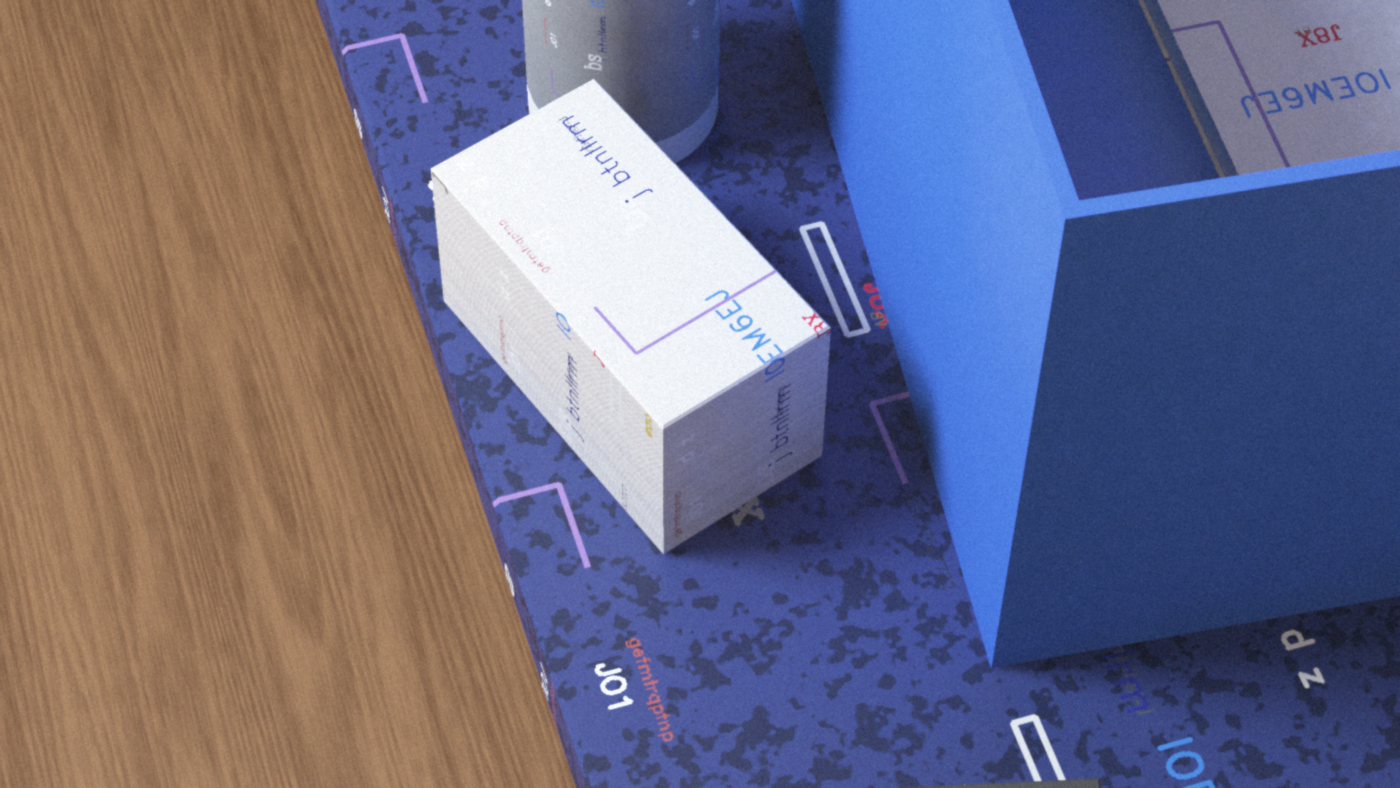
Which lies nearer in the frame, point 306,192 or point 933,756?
point 933,756

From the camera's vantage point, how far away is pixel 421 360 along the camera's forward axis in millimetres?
2167

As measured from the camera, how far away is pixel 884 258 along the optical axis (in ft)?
3.337

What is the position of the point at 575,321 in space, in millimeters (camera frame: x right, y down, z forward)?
(-37, -22, 942)

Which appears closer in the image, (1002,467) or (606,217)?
(1002,467)

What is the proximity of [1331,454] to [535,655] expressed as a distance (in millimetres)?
256

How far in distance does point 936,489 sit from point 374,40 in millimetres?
267

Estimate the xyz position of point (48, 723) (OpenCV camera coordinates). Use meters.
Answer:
(-0.416, 0.211, 1.999)

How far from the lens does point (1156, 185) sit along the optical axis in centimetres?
106.0

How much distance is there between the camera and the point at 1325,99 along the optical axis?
3.482 feet

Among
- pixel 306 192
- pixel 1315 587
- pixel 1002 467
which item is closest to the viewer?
pixel 1002 467

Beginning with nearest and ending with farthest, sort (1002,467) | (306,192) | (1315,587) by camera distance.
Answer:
(1002,467), (1315,587), (306,192)

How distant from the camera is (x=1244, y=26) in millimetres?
1080

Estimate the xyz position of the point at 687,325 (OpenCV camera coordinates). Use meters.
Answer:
(-0.004, -0.021, 0.941)

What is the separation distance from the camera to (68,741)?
199.2 centimetres

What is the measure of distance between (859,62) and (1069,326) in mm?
216

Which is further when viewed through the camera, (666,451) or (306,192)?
(306,192)

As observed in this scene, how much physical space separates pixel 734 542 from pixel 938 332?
94mm

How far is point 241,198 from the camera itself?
2.248m

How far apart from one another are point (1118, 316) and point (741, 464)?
18.6 centimetres

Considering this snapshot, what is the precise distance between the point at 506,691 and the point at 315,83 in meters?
0.539

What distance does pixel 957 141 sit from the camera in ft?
2.890

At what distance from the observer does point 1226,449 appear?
878 millimetres
